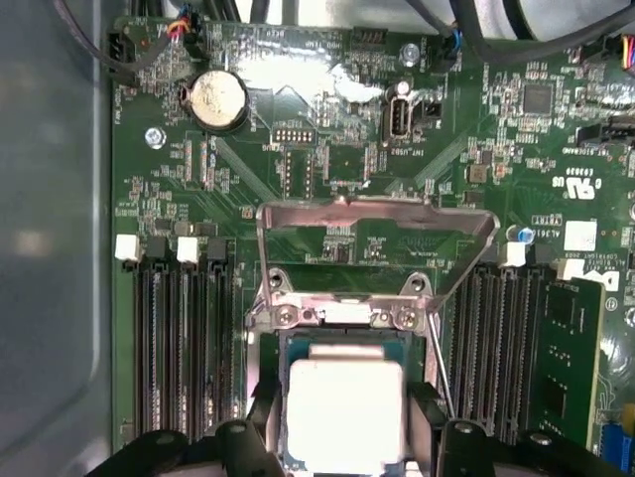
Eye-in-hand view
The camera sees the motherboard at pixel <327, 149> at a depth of 15.3 cm.
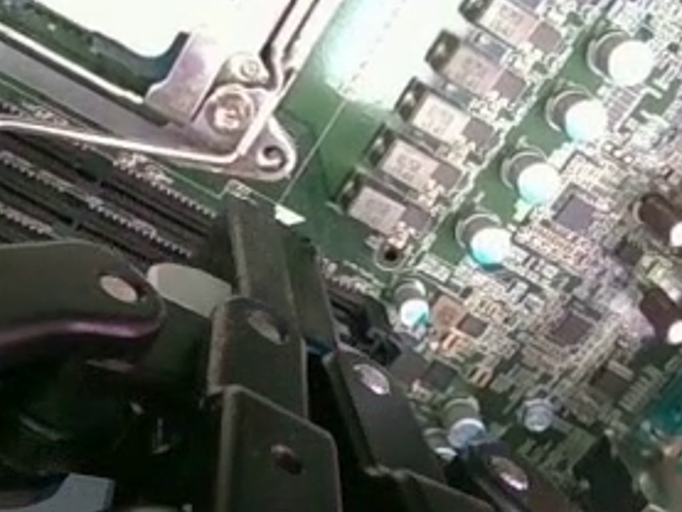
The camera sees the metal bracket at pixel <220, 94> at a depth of 18.3 cm.
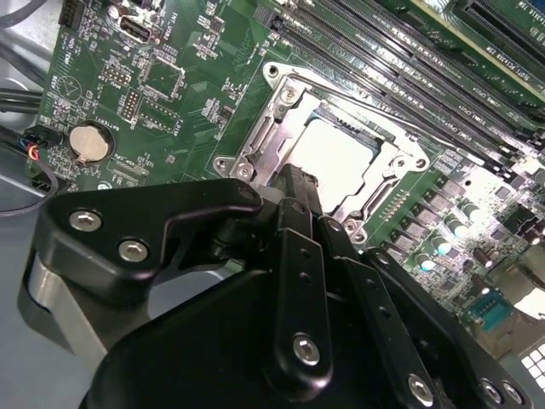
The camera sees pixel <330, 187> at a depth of 18.7 cm.
